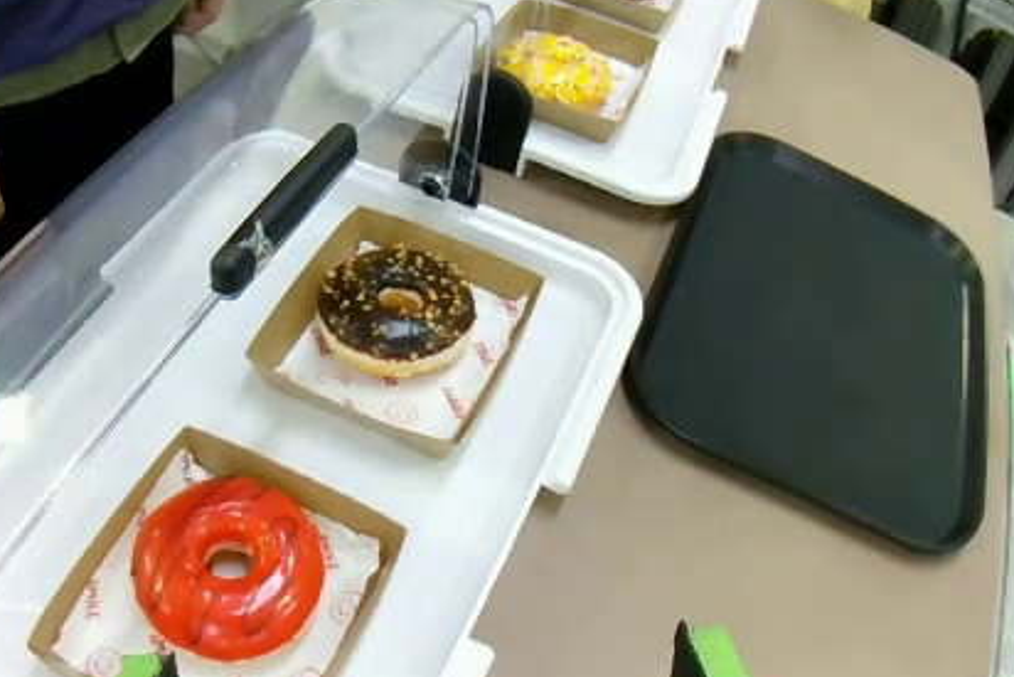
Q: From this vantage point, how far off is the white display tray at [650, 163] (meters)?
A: 0.653
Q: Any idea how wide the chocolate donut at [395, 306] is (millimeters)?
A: 93
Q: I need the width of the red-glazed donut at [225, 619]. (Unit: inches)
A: 3.6
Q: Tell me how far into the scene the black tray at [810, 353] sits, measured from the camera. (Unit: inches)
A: 22.3
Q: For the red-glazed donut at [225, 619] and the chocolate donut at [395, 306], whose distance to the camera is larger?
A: chocolate donut
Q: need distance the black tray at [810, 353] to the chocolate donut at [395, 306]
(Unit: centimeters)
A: 29.4
